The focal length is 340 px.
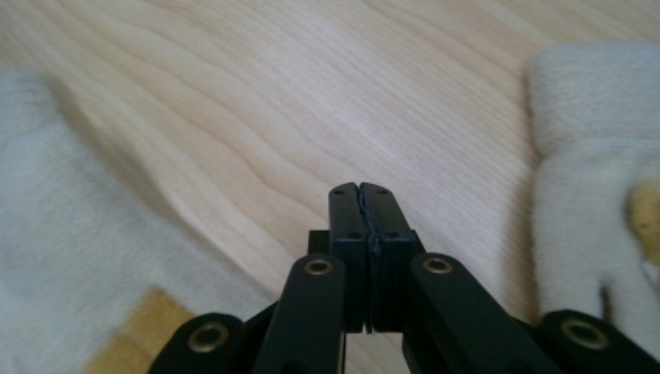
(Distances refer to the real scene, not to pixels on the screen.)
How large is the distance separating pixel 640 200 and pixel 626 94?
0.144 feet

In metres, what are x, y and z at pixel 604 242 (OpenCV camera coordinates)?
(0.099, 0.020, 0.121)

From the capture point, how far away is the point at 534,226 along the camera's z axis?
12.6cm

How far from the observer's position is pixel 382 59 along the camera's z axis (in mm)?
166

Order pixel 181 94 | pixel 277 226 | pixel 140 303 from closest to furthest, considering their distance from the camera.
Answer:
1. pixel 140 303
2. pixel 277 226
3. pixel 181 94

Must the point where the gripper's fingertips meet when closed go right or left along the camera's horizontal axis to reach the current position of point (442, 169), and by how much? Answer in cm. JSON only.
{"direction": "right", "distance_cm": 4.0}

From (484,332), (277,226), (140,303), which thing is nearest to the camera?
(484,332)

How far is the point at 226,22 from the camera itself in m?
0.177

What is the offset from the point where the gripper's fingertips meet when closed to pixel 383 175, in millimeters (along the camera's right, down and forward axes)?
(15, -11, 35)

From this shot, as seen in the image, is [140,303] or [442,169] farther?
[442,169]

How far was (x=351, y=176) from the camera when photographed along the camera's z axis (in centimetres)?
14.7

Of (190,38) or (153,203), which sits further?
(190,38)

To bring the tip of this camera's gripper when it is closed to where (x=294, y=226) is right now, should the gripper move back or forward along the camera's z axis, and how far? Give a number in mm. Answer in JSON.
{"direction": "forward", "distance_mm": 28}

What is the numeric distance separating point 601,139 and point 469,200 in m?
0.054

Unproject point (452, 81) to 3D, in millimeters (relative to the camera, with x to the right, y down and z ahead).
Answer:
(59, -50, 161)

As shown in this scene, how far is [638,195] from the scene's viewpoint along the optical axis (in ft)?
0.402

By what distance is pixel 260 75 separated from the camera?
0.166m

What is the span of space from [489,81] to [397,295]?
0.127 meters

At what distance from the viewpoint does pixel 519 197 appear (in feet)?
0.466

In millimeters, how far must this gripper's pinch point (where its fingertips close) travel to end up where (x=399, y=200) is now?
37

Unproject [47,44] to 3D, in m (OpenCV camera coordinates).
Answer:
(-0.148, -0.075, 0.177)

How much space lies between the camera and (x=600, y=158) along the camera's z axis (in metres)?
0.129

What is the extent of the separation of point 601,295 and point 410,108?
0.335 feet

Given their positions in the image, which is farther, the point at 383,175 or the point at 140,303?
the point at 383,175

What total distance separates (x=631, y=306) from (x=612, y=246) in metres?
0.020

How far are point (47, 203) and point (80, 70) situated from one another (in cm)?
8.9

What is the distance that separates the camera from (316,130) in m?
0.155
